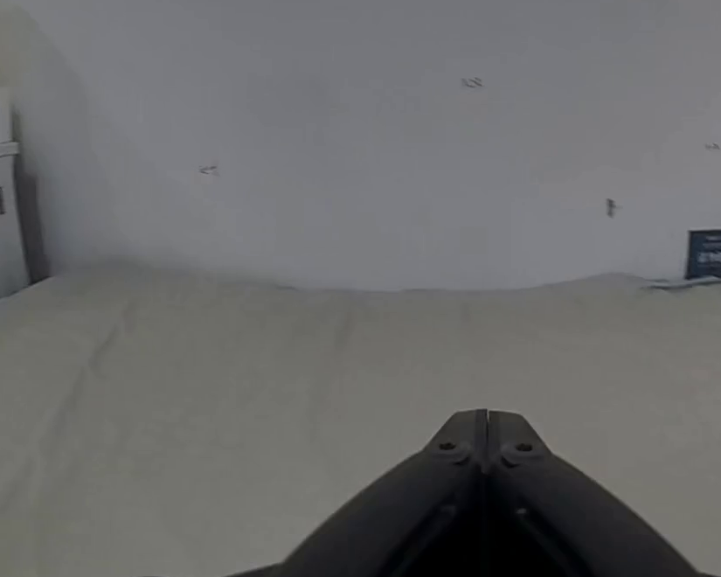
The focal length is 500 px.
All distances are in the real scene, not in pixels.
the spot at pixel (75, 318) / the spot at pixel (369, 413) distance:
670mm
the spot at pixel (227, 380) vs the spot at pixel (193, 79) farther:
the spot at pixel (193, 79)
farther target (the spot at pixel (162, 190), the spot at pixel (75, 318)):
the spot at pixel (162, 190)
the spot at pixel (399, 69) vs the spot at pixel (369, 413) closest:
the spot at pixel (369, 413)
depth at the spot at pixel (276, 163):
1154mm
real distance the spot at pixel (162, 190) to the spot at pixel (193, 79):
289mm
